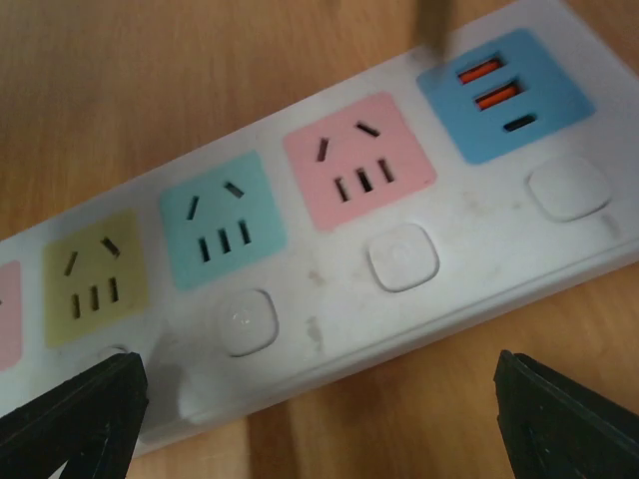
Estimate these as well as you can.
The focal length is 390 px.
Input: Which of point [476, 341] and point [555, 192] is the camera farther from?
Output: Point [476, 341].
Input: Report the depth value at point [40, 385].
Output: Roughly 10.7 cm.
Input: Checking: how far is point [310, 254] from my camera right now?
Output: Roughly 10.1 cm.
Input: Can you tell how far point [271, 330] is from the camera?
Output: Roughly 9.7 cm.
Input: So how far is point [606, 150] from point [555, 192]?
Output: Roughly 1.6 cm.
